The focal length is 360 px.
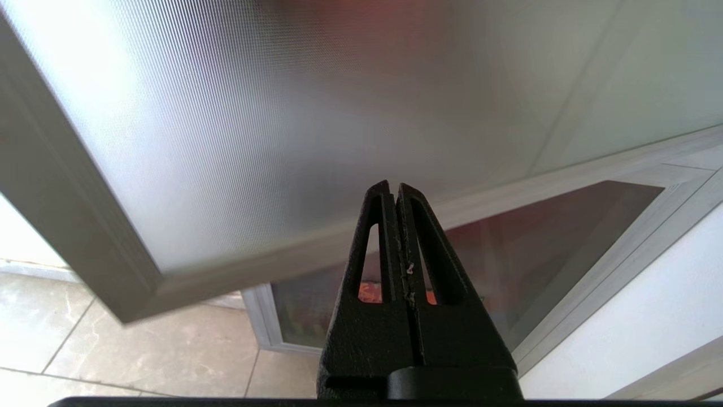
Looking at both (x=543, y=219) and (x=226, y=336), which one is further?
(x=226, y=336)

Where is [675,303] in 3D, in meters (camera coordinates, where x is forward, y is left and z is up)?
(0.482, -0.407, -0.132)

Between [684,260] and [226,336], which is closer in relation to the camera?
[684,260]

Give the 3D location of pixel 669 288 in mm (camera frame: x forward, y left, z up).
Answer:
(496, -411, -115)

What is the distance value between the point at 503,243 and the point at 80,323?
1.293m

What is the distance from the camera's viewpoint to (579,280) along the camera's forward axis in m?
0.585

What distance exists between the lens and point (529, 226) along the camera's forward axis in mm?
521

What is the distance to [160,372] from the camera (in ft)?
3.505

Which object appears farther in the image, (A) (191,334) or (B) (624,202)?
(A) (191,334)

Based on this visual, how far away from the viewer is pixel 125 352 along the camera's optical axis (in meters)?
1.099

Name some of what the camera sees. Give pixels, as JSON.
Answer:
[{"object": "smaller dark glass panel", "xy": [536, 254]}, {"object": "door", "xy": [282, 113]}]

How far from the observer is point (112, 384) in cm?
103.9

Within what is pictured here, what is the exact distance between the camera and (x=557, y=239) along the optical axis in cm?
52.9

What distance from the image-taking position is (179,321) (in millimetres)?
1170

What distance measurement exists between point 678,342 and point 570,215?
0.207 metres

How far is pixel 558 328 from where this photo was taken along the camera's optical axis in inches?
27.30

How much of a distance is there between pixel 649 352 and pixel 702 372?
0.247ft

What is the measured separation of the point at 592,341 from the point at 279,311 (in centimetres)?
61.6
